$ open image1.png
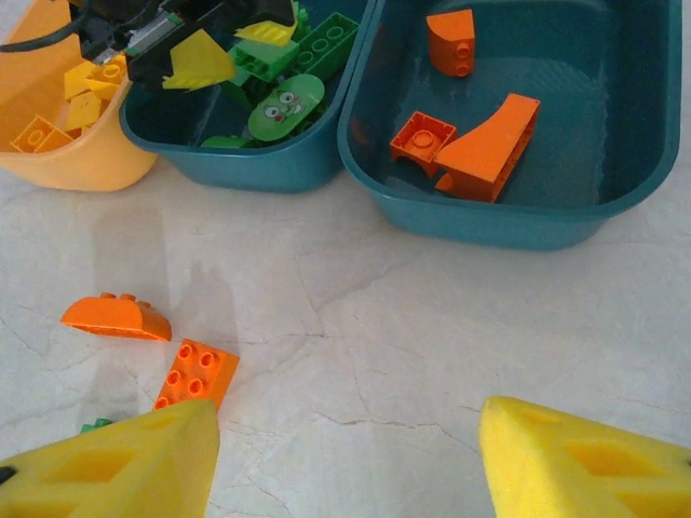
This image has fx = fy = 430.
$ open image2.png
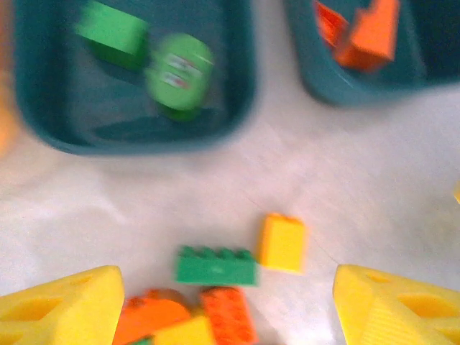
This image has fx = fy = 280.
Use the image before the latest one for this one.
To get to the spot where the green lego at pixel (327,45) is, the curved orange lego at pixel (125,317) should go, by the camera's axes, 0.124 m to the right, 0.201 m up and 0.063 m forward.
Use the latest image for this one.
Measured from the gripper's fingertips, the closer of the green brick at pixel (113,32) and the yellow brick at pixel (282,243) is the yellow brick.
